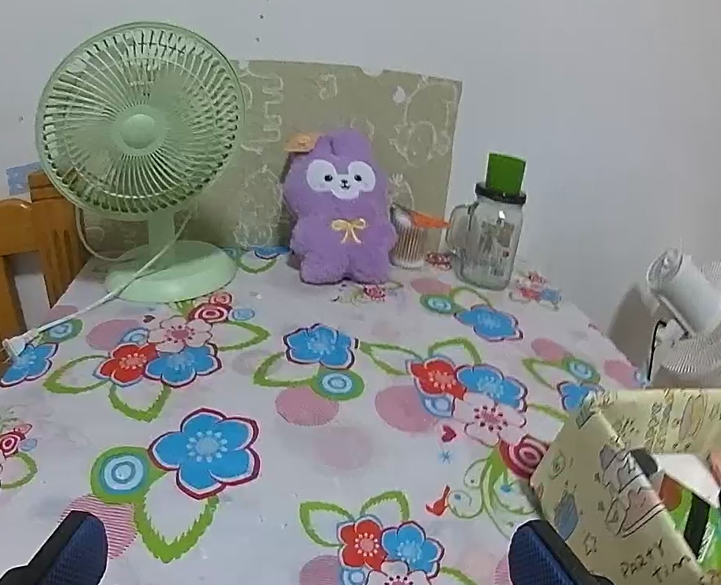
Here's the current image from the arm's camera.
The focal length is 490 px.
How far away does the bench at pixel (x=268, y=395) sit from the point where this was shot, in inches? about 16.0 inches
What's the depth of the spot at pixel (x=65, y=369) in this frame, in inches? about 15.8 inches
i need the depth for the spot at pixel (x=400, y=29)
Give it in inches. about 25.1 inches
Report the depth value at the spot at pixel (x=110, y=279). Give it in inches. about 22.1 inches
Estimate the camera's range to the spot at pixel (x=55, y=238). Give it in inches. about 23.9 inches
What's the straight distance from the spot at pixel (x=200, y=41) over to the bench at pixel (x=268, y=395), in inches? about 13.8 inches
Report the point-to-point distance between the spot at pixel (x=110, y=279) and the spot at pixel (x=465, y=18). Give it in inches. about 24.7 inches
